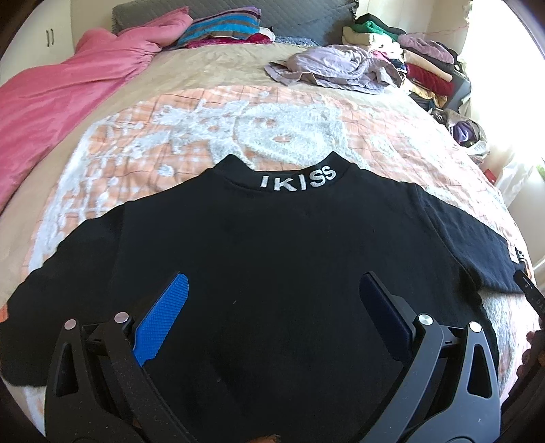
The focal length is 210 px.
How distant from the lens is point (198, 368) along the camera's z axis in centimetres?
11.1

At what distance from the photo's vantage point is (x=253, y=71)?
1.835 feet

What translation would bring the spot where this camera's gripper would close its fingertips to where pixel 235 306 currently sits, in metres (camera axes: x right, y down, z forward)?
(-0.026, 0.030, 0.011)

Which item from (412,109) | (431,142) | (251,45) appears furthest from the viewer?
(251,45)

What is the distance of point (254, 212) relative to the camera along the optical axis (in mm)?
191

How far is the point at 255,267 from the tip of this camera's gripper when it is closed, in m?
0.031

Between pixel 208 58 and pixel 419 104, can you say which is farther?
pixel 419 104

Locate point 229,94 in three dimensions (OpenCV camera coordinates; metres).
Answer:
(-0.090, -0.259, 0.381)

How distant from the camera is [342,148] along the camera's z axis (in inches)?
11.85

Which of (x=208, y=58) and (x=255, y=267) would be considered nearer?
(x=255, y=267)

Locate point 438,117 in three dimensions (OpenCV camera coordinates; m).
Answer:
(1.179, -0.705, 1.003)

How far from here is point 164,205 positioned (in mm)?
185

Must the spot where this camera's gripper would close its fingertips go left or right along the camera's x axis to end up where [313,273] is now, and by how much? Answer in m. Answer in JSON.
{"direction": "right", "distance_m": 0.033}

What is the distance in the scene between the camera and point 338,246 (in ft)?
0.590

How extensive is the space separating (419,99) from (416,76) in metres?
0.193

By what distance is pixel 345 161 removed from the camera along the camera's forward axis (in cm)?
24.8

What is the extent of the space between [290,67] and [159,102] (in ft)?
1.402

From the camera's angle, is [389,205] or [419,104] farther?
[419,104]

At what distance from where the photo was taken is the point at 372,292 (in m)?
0.091

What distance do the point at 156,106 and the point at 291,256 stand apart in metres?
0.367

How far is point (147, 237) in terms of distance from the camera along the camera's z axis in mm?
162

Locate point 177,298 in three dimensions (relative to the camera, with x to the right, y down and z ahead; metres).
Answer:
(-0.048, 0.041, 0.093)

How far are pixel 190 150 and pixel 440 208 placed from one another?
36.9cm

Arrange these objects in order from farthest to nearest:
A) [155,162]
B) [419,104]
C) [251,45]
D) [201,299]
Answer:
[419,104], [251,45], [155,162], [201,299]

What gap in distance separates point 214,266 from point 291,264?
2.38 inches

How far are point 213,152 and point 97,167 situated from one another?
0.630 ft

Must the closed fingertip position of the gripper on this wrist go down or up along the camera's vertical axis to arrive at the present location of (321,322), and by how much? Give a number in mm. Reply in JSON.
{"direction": "down", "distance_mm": 43}
